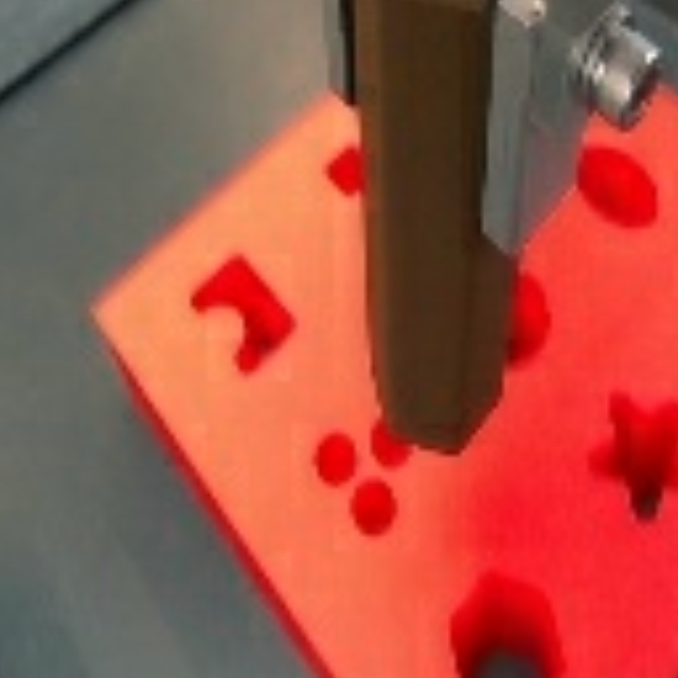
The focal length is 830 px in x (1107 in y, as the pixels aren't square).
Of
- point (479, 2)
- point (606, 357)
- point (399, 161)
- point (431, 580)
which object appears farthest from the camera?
point (606, 357)

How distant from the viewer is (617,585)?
25.9 centimetres

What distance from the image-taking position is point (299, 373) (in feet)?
1.026

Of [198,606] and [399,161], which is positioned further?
[198,606]

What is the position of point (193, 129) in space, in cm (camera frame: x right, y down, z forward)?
(-7.8, -8.5, 45.2)

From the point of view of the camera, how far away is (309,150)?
36.3 centimetres

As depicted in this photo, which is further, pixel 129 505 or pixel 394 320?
pixel 129 505

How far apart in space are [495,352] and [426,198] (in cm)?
4.1

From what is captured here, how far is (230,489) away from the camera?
29.5 centimetres

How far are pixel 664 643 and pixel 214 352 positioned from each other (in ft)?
0.584

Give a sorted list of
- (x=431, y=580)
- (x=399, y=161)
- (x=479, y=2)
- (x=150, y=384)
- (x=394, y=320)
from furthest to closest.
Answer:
(x=150, y=384)
(x=431, y=580)
(x=394, y=320)
(x=399, y=161)
(x=479, y=2)

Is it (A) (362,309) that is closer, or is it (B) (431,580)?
(B) (431,580)

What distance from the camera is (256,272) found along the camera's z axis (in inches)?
13.28

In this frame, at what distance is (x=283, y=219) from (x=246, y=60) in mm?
150

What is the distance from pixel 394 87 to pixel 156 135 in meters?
0.347

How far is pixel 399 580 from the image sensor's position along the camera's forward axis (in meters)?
0.271

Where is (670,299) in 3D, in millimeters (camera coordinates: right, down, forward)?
(125, -11, 303)

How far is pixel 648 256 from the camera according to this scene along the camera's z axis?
312 mm

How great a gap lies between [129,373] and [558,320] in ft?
0.543

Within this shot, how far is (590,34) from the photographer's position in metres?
0.109

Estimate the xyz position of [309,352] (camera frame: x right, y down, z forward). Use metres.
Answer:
(-0.011, 0.004, 0.317)

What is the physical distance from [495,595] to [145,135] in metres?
0.281

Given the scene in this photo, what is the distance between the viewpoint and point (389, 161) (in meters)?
0.139
